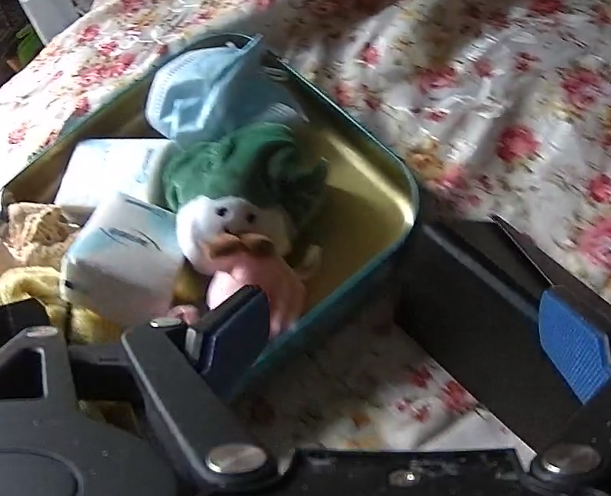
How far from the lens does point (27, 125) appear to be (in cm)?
42.5

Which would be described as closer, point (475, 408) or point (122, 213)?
point (475, 408)

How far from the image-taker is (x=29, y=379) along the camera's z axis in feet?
0.286

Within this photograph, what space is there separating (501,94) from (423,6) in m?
0.078

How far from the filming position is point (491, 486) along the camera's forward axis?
0.056 metres

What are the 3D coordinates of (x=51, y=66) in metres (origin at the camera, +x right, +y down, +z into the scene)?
(-0.239, -0.154, 0.468)

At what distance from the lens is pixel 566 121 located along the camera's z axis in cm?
28.9

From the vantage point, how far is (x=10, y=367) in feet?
0.278

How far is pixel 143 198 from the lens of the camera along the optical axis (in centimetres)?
31.4

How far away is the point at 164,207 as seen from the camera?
320 mm

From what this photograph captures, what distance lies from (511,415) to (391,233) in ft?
0.377

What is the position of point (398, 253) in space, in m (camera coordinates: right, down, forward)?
(0.044, 0.003, 0.269)

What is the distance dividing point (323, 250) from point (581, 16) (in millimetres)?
220

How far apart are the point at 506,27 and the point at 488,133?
0.274 ft

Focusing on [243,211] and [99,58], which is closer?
[243,211]

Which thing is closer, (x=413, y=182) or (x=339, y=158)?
(x=413, y=182)

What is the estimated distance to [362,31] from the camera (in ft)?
1.160

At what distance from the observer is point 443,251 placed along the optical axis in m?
0.232

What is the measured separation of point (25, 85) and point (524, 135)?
42.6 cm

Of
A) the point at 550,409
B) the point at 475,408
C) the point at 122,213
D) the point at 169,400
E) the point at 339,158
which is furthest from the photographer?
the point at 339,158

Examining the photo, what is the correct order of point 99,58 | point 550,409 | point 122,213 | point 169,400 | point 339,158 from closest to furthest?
point 169,400, point 550,409, point 122,213, point 339,158, point 99,58

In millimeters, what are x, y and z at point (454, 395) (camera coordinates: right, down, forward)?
(68, 72, 259)

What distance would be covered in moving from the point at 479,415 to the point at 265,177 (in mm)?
154
